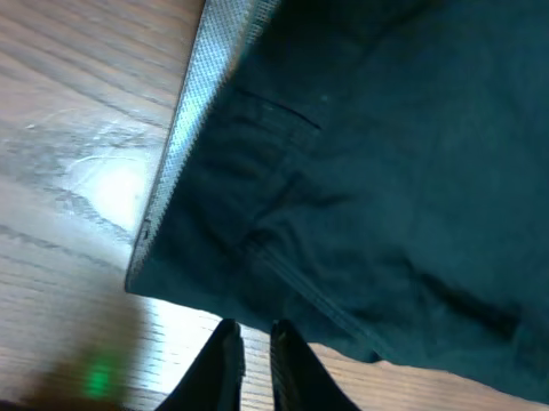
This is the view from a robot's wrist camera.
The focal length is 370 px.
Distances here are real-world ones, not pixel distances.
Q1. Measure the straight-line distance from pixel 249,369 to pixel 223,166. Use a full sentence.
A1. Going straight from pixel 249,369 to pixel 223,166 covers 140 mm.

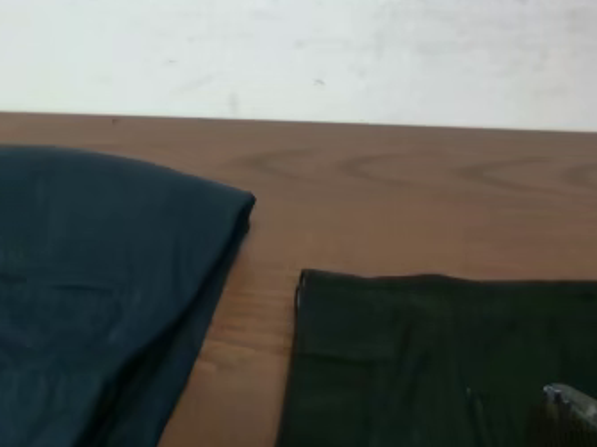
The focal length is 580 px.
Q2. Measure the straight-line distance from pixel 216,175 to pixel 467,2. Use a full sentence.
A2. Going straight from pixel 216,175 to pixel 467,2 covers 283 mm.

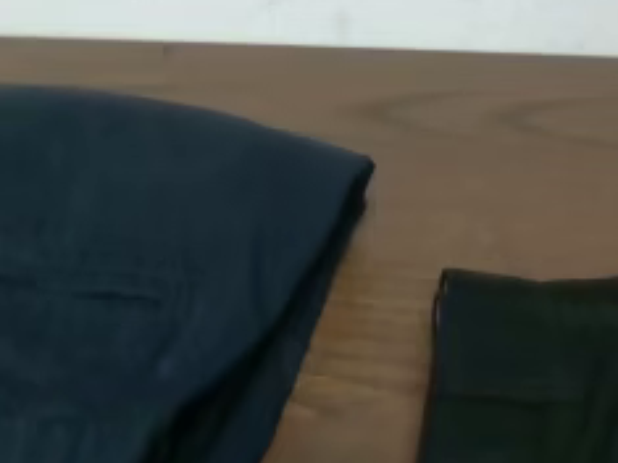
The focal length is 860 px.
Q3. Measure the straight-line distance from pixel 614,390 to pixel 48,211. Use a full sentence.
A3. Going straight from pixel 614,390 to pixel 48,211 covers 232 mm.

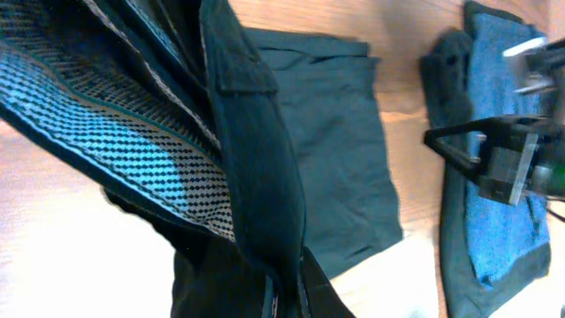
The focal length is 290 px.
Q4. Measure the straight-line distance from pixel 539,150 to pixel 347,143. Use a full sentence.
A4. Going straight from pixel 539,150 to pixel 347,143 covers 211 mm.

